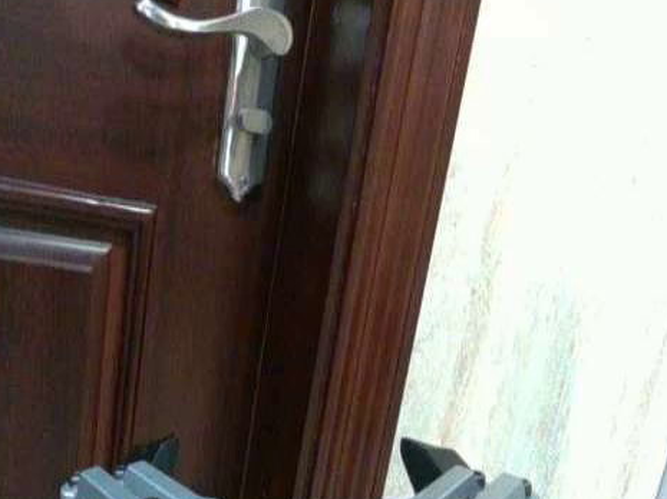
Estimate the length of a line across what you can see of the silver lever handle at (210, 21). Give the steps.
Actual size ≈ 11.8 cm
Opposite edges: (136, 9), (292, 35)
Size in pixels = √((292 − 136)² + (35 − 9)²) = 158 px
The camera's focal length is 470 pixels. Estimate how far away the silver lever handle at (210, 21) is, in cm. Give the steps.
Distance = focal length × actual size ÷ size in pixels = 470 × 11.8 ÷ 158 = 35.1 cm
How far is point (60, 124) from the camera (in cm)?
35.8
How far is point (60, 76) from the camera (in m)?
0.352
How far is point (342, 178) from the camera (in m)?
0.368
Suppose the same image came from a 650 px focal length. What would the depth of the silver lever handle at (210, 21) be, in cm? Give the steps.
Distance = focal length × actual size ÷ size in pixels = 650 × 11.8 ÷ 158 = 48.5 cm
